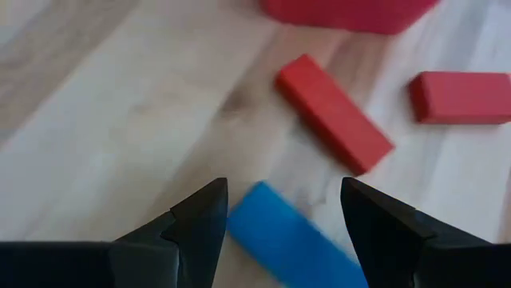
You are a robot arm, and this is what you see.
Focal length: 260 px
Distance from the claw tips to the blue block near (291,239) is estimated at 0.03 m.
